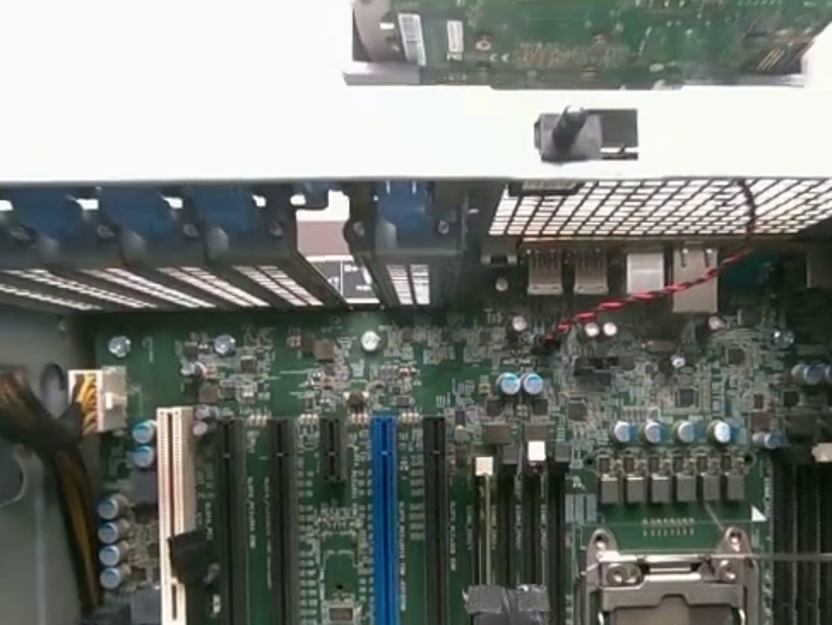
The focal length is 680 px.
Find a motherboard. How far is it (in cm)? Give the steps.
Location: (380, 461)
Opposite edges: (101, 502), (829, 487)
Size in pixels = √((829 - 101)² + (502 - 487)²) = 728 px
True size ≈ 29.4 cm
Distance from the camera = focal length · true size / size in pixels = 680 · 29.4 / 728 = 27.5 cm
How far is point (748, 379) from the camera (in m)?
0.278
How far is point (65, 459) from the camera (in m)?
0.246
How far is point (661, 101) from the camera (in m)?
0.125
